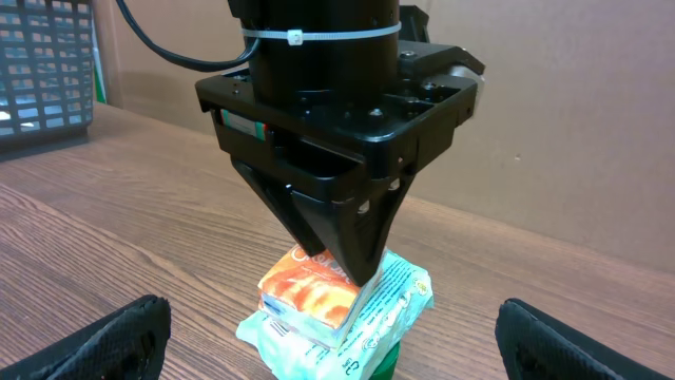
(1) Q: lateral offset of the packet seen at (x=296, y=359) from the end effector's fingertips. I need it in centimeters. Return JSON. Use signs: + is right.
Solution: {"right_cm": -2.1}
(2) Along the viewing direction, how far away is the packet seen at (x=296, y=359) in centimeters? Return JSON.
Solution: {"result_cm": 18.5}
